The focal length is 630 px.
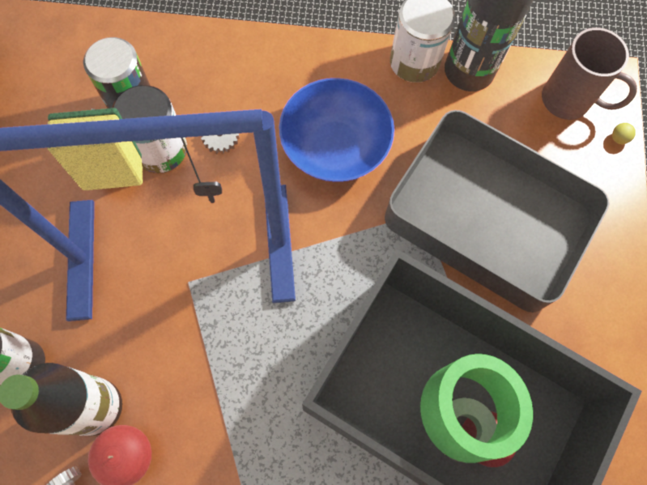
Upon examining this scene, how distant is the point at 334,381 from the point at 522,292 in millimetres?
255

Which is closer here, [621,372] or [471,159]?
[621,372]

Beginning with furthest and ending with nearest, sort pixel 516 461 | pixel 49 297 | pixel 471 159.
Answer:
pixel 471 159 → pixel 49 297 → pixel 516 461

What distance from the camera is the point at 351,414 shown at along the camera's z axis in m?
0.763

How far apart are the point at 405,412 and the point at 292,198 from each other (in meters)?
0.315

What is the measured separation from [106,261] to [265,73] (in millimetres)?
350

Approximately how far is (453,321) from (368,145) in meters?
0.268

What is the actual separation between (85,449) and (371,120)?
0.561 metres

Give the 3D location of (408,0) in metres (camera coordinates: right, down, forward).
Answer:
(0.112, -0.320, 0.828)

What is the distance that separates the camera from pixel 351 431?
645mm

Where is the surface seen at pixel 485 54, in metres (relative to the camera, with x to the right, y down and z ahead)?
(0.214, -0.248, 0.828)

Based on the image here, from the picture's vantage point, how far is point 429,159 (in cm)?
87.2

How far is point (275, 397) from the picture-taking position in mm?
770

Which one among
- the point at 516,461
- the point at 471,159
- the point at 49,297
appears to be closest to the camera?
the point at 516,461

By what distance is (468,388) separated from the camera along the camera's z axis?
0.776 m

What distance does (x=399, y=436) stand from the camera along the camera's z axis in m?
0.757

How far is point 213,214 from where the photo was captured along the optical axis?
84.5 cm

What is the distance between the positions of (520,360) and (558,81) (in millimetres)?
382

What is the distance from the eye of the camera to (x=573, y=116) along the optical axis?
89.5cm

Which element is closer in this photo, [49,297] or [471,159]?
[49,297]

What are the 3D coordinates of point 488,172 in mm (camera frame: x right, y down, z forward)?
(229, -96, 868)

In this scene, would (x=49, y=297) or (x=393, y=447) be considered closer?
(x=393, y=447)

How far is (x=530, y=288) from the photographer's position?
81.8 centimetres
